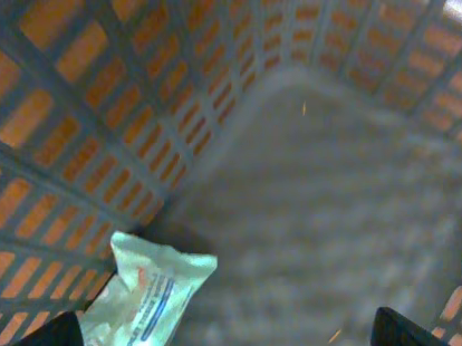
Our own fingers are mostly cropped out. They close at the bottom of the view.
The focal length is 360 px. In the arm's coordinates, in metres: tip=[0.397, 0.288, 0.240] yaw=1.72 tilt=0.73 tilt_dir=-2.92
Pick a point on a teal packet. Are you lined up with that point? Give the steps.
Teal packet: pixel (133, 314)
Spot straight below the gripper: (244, 310)
Gap right in the image ≈ -0.080 m
Gap up in the image ≈ -0.003 m
Image right, in the arm's axes = (cos(yaw), sin(yaw)) = (cos(1.72), sin(1.72)) = (-0.149, 0.989)
Image up, in the arm's axes = (-sin(yaw), cos(yaw)) = (-0.989, -0.149)
Move = gap right × image right + gap up × image up = -0.080 × (-0.149, 0.989) + (-0.003) × (-0.989, -0.149) = (0.015, -0.079) m
Goal = tip + move = (0.397, 0.288) + (0.015, -0.079) = (0.412, 0.209) m
Distance to move = √(0.015² + (-0.079)²) = 0.080 m
Lined up (within 0.02 m)? 0.080 ≥ 0.02, so no
